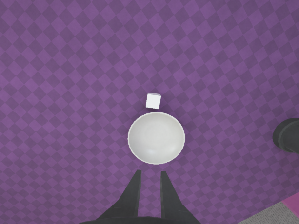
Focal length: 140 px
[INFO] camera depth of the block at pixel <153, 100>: 311 millimeters.
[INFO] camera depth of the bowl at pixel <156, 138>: 365 millimeters.
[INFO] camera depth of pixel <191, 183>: 406 millimeters.
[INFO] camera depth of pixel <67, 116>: 358 millimeters.
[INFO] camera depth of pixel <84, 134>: 370 millimeters.
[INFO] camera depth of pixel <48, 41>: 312 millimeters.
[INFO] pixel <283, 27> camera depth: 292 millimeters.
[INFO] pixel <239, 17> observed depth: 290 millimeters.
